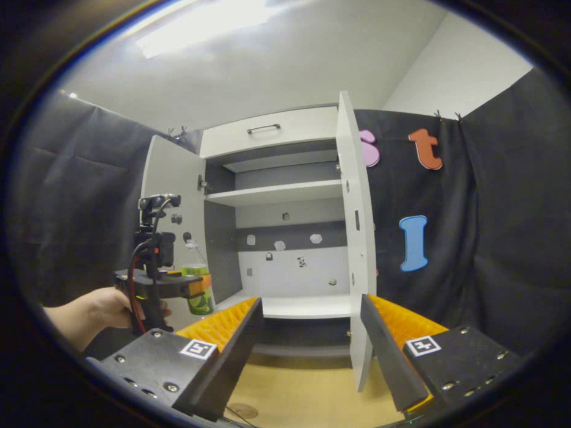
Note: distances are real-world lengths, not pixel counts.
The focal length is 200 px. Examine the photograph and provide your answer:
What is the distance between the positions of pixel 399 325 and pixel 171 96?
8.277 ft

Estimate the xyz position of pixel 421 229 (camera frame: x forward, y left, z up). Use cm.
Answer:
(82.0, -69.1, -9.0)

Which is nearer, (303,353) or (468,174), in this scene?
(303,353)

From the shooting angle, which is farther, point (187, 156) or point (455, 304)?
point (455, 304)

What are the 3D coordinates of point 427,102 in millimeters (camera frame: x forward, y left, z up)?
(1098, -1193, 1141)

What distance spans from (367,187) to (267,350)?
2.579 ft

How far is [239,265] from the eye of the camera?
88.4 cm

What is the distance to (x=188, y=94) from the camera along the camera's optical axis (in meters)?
1.591

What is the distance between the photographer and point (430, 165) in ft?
2.664

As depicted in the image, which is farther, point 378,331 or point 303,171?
point 303,171

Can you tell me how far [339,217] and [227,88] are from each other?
1.978m

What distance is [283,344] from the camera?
0.642 metres

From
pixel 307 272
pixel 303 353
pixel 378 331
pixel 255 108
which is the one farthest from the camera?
pixel 255 108

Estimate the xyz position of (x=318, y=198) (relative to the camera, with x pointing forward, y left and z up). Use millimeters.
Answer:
(815, -139, 74)

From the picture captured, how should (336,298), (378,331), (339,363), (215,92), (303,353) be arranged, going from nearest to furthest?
1. (378,331)
2. (339,363)
3. (303,353)
4. (336,298)
5. (215,92)

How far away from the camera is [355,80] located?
1659 millimetres

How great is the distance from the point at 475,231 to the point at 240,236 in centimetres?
132.0

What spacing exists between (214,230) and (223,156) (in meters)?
0.310

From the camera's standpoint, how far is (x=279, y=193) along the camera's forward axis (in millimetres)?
675

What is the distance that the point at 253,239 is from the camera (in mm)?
891

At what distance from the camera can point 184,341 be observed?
6.6 cm

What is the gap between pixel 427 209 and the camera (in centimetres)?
81.5

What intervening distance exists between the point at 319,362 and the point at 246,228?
2.350ft
